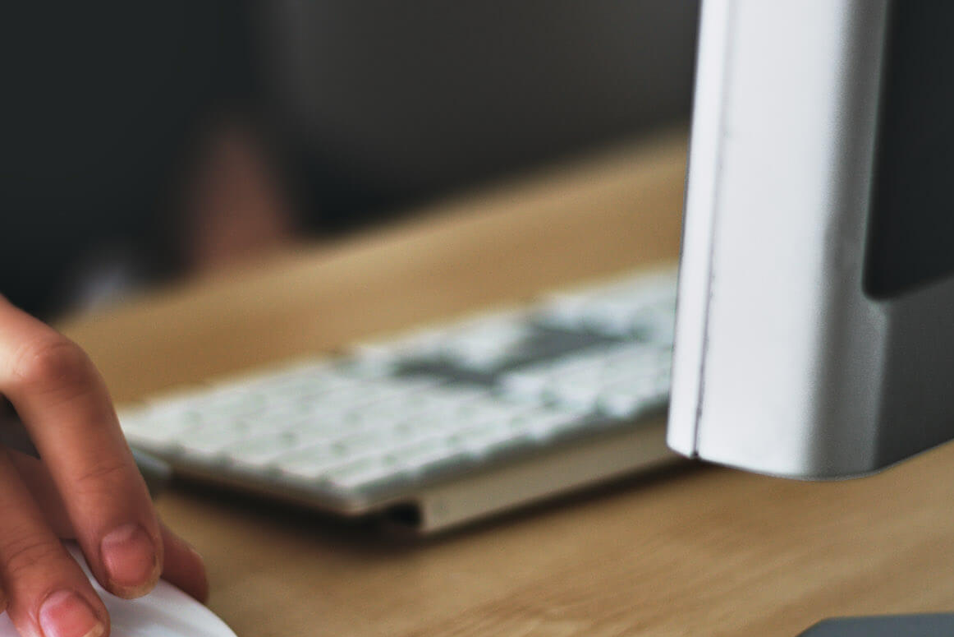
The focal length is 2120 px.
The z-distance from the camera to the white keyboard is 0.64 m.
